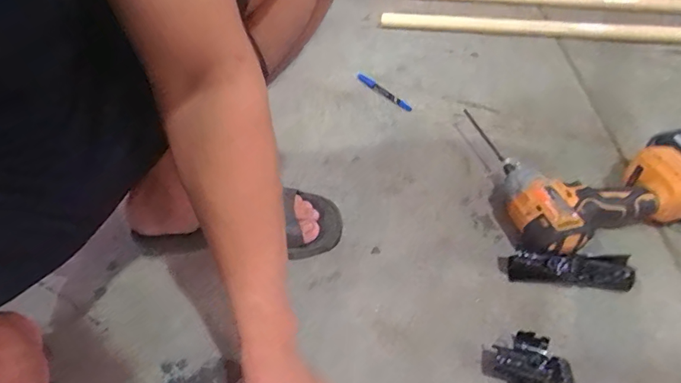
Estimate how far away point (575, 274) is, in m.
0.514
